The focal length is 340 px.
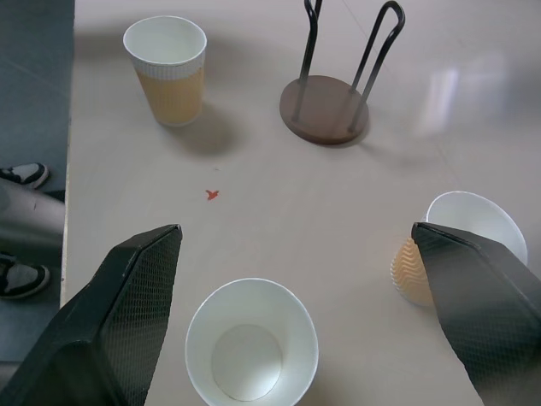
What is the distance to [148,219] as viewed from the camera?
29.8 cm

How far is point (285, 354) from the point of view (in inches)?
9.73

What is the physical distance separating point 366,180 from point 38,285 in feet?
3.201

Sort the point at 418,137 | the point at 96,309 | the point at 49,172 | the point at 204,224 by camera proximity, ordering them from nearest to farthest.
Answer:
the point at 96,309 < the point at 204,224 < the point at 418,137 < the point at 49,172

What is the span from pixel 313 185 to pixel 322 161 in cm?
3.4

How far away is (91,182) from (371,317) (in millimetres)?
277

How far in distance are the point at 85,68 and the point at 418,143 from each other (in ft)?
1.295

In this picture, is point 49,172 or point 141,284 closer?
point 141,284

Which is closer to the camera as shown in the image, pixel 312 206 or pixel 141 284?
pixel 141 284

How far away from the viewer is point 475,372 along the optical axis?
74 mm

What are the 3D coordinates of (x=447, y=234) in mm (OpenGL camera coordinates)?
(45, -8, -86)

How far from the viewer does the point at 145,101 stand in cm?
37.1

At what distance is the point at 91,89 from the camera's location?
0.370 metres

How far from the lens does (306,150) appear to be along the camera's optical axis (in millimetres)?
365

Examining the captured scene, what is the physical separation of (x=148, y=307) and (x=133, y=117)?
1.066ft

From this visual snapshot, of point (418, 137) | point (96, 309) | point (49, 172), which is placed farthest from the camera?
point (49, 172)

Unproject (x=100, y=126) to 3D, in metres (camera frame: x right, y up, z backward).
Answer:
(-0.176, 0.080, -0.346)

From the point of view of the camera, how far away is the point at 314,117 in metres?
0.385

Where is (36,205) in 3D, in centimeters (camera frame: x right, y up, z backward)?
(-32.5, -0.4, -46.1)

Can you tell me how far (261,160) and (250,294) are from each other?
172 millimetres

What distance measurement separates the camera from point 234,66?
1.371ft

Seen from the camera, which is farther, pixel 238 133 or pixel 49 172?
pixel 49 172

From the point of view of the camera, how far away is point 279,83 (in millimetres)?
413
